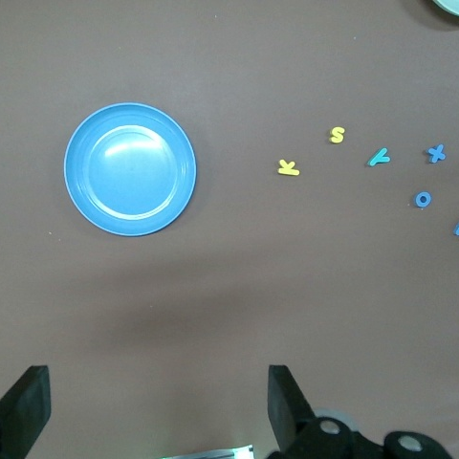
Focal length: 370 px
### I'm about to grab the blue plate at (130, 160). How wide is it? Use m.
0.197 m

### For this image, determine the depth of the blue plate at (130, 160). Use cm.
56.9 cm

